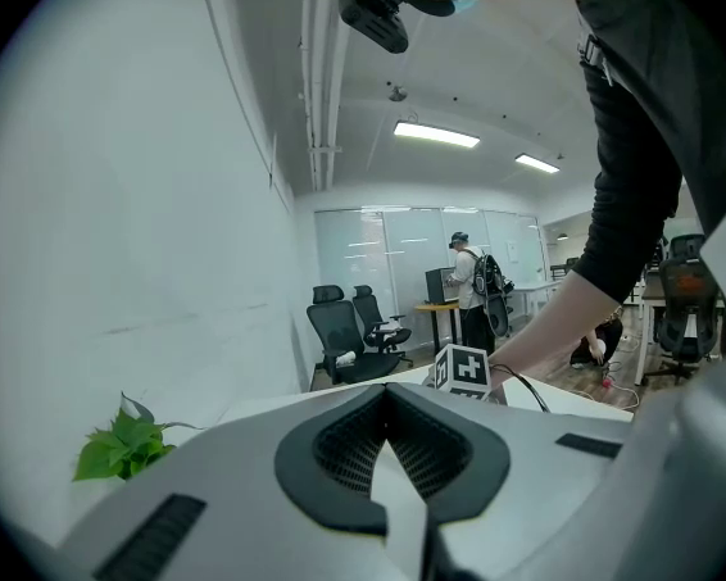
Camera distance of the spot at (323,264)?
9.3 ft
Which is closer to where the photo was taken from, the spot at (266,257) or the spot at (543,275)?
the spot at (266,257)
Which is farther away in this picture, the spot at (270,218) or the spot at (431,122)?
the spot at (431,122)
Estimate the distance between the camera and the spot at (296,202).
9.0 ft
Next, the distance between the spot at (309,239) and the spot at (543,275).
17.7 ft
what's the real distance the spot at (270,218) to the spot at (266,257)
1.2 ft
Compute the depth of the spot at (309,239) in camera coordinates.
9.0 ft
